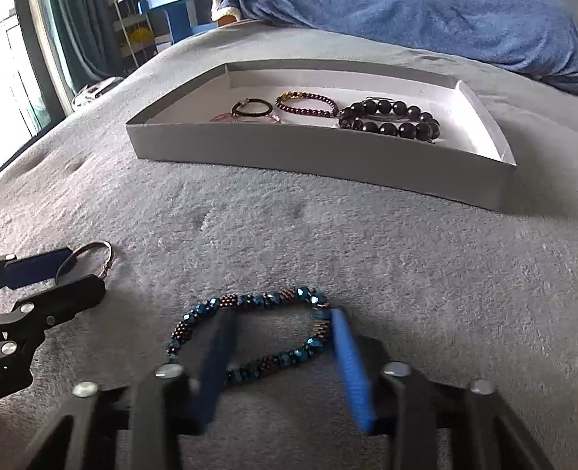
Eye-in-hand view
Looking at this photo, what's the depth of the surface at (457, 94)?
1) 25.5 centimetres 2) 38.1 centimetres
1
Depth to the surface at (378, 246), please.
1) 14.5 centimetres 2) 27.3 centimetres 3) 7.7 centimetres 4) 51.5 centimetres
1
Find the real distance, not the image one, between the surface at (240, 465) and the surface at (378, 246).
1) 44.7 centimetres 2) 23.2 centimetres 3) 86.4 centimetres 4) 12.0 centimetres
4
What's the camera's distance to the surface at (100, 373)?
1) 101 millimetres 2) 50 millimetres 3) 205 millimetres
1
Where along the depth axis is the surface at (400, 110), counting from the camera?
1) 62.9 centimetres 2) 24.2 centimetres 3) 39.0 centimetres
2
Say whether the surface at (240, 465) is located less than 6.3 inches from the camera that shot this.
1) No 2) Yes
2
